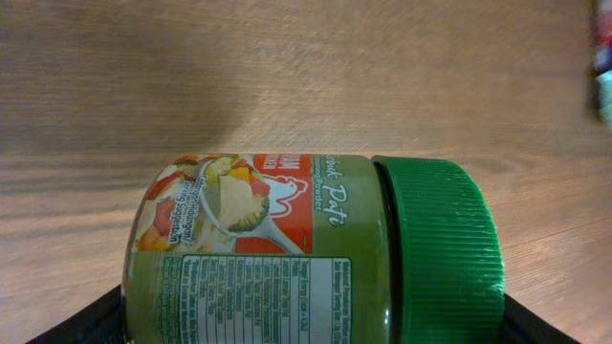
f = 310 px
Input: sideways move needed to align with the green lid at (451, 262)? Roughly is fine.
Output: right 33 millimeters
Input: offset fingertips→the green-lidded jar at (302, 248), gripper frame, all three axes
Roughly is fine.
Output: right 0 millimeters, then up 28 millimeters, then back 18 millimeters
